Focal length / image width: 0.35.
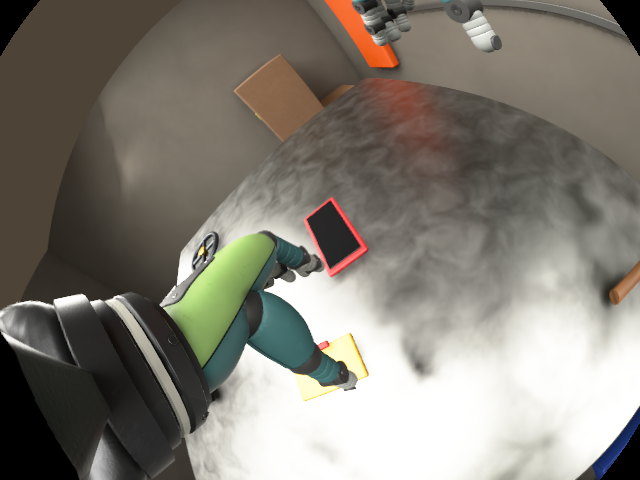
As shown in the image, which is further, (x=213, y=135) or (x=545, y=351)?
(x=213, y=135)

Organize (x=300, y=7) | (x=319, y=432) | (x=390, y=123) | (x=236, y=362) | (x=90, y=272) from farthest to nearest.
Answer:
(x=90, y=272), (x=300, y=7), (x=390, y=123), (x=319, y=432), (x=236, y=362)

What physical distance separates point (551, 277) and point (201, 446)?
68.0cm

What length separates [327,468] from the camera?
0.18 meters

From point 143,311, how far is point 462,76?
3.924ft

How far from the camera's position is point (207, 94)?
111.6 centimetres

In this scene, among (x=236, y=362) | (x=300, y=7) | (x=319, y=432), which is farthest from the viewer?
(x=300, y=7)

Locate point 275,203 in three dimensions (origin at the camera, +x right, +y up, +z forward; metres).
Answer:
(-0.111, 0.091, 0.541)

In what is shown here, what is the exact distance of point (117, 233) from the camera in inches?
53.45

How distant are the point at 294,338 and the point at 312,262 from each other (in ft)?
0.32

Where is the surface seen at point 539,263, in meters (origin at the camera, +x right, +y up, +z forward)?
(0.256, -0.027, 0.168)

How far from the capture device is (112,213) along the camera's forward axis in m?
1.25

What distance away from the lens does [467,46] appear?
49.5 cm

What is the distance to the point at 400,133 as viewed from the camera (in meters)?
0.41

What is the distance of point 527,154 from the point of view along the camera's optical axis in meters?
0.22

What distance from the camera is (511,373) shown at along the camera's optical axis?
0.14m

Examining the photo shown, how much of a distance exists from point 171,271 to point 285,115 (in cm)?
177.9

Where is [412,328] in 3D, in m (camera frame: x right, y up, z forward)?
(0.109, -0.104, 0.232)

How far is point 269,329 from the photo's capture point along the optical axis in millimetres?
91

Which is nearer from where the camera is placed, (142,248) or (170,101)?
(170,101)

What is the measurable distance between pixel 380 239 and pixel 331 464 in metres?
0.33

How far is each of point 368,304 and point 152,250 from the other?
2.06 m
